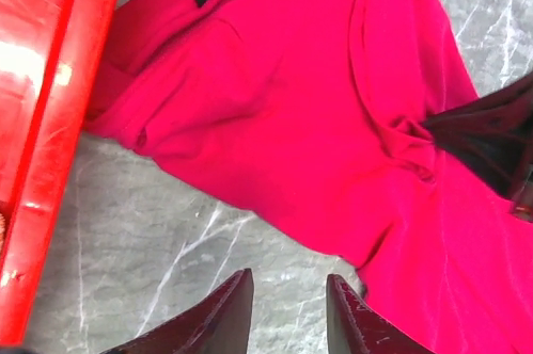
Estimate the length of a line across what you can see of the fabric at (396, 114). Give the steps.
Actual size ≈ 19.6 cm
Opposite edges: (310, 248), (451, 30)
Apparent size = √((451 − 310)² + (248 − 30)²) = 260 px
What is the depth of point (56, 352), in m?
0.24
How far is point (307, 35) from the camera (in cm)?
26.0
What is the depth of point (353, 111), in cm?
28.3
